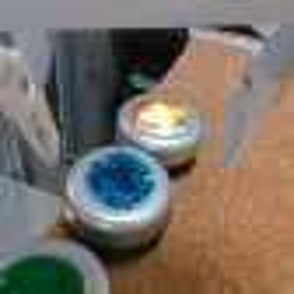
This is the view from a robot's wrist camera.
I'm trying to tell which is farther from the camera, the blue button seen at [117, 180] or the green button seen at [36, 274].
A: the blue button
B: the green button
A: the blue button

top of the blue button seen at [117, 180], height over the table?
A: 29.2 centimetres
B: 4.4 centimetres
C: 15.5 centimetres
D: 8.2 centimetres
B: 4.4 centimetres

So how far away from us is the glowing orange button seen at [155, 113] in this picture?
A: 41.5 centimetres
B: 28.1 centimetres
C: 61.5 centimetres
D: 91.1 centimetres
B: 28.1 centimetres

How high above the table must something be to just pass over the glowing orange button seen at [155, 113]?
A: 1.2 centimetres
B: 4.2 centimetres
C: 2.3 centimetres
B: 4.2 centimetres

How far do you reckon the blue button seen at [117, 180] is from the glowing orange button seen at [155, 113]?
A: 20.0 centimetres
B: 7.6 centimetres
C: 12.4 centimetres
B: 7.6 centimetres

